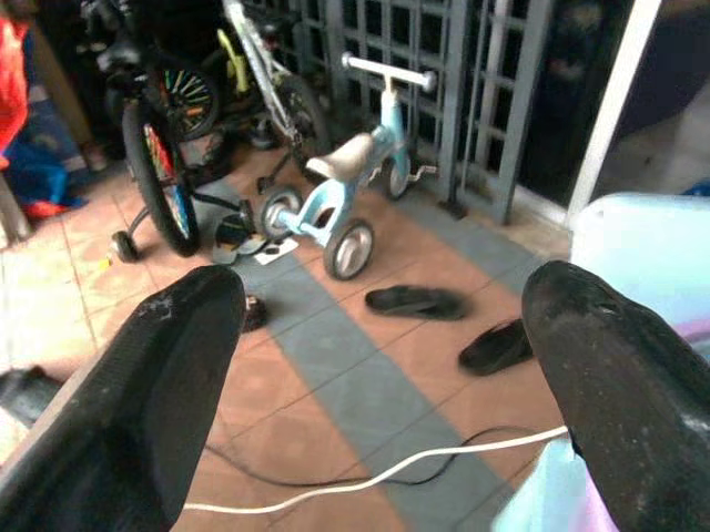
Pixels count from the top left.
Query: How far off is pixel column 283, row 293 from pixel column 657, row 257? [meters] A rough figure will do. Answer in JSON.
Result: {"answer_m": 0.91}
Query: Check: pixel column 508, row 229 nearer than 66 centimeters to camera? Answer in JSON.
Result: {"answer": false}
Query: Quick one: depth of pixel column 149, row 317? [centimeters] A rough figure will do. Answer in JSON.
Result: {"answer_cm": 7}
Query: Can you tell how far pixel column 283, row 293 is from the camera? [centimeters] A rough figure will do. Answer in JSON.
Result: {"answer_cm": 117}
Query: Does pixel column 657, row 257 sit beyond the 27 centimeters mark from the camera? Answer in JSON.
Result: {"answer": true}
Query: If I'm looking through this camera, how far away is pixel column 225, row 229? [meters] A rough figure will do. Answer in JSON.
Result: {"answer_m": 1.30}
